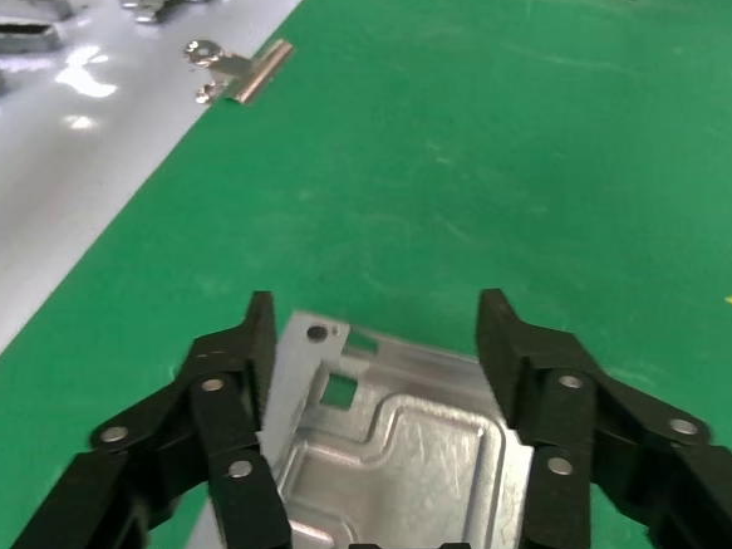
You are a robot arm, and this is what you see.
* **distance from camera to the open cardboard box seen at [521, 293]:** not visible
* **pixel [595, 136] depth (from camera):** 325 mm
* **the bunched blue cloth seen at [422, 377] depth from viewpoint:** not in view
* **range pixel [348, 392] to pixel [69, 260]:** 159 mm
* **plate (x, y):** [409, 449]
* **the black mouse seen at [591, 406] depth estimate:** black mouse not visible
